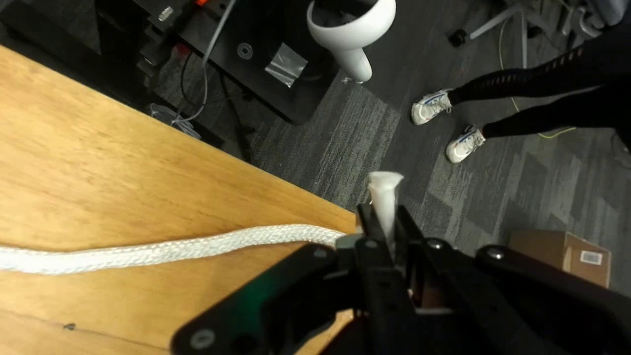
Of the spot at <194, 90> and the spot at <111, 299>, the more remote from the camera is the spot at <194, 90>.
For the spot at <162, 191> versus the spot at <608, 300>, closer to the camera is the spot at <608, 300>.
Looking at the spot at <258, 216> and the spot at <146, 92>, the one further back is the spot at <146, 92>.
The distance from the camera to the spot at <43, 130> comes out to 23 centimeters.
